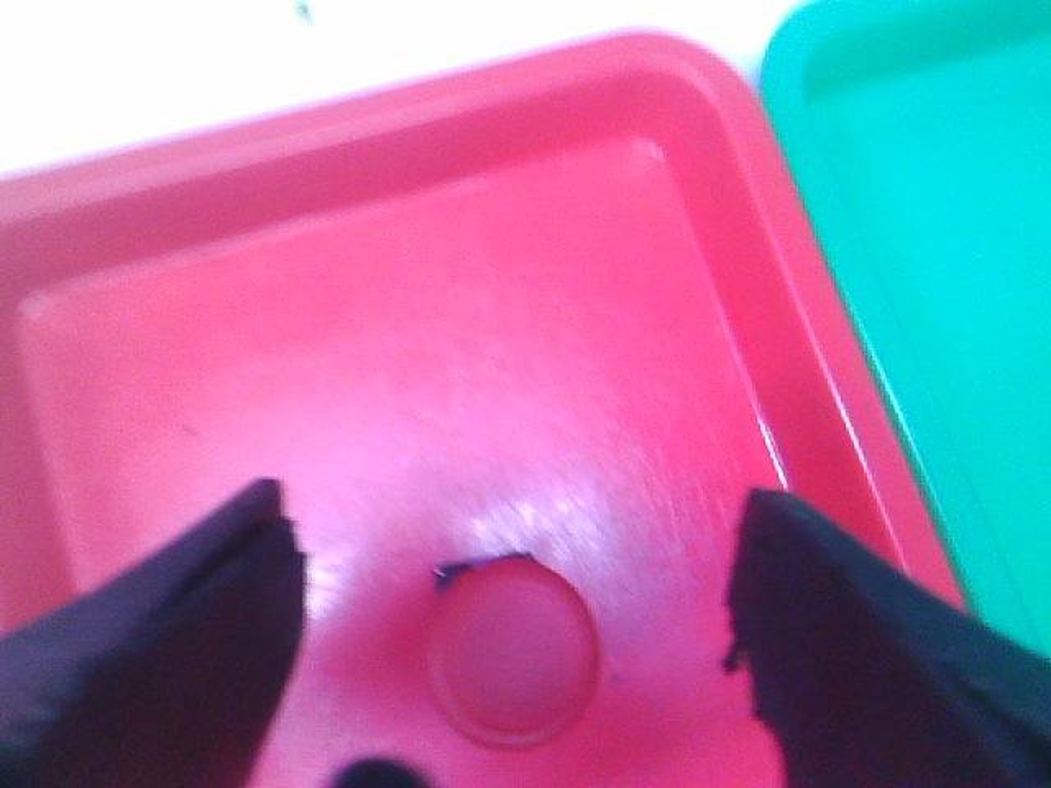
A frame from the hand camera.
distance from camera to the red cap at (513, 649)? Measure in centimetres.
16.8

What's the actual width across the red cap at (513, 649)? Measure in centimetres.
3.7

